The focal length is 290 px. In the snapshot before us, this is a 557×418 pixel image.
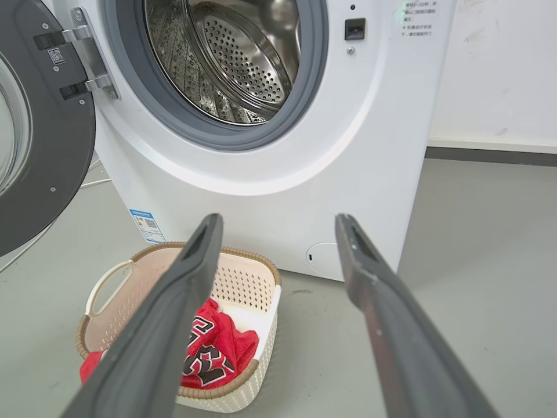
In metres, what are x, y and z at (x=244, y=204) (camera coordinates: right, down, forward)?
(-0.064, -0.009, 0.534)

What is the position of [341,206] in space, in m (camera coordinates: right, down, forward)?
(0.101, -0.004, 0.466)

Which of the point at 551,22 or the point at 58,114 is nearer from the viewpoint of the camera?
the point at 58,114

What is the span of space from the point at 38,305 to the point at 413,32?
922mm

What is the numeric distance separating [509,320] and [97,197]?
1238 millimetres

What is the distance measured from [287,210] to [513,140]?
81.0 cm

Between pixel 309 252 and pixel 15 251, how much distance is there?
90.9 cm

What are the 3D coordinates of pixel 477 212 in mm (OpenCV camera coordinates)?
(525, 8, 757)

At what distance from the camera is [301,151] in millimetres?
445

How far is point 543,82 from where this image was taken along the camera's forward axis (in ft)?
2.463

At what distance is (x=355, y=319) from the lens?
0.565 metres

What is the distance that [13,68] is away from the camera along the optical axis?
0.368 metres

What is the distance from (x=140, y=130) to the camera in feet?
1.733

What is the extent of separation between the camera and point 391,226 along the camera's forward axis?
1.517 feet

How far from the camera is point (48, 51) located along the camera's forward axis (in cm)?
39.6

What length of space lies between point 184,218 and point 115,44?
0.341 metres

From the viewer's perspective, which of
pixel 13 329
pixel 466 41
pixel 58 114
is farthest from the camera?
pixel 466 41

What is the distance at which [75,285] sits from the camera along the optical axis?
713 mm

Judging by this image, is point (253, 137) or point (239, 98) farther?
point (239, 98)

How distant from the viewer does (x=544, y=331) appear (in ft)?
1.657

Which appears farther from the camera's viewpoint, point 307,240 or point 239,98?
point 239,98

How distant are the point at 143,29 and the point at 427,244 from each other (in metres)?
0.738

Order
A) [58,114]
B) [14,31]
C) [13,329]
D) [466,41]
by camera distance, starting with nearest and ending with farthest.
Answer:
[14,31], [58,114], [13,329], [466,41]
